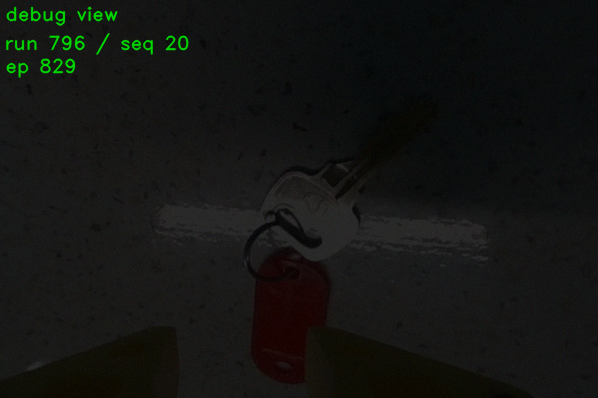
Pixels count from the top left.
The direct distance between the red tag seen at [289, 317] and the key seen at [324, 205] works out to 0.039 metres.
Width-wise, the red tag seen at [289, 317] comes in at 0.022 metres.
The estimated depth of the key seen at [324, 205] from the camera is 0.121 metres.
